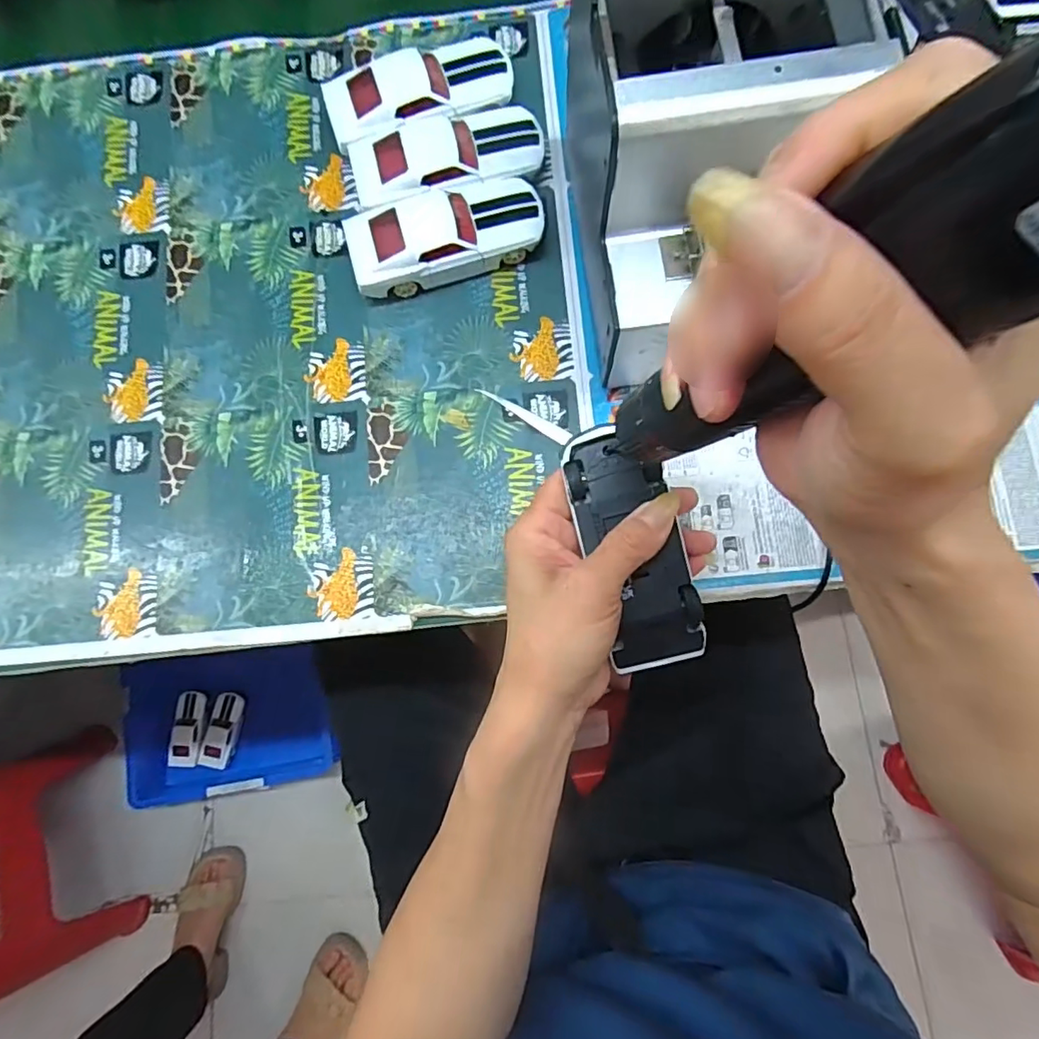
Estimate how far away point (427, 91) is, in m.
0.368
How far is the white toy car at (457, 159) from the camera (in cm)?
37.8
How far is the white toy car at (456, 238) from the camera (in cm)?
37.0
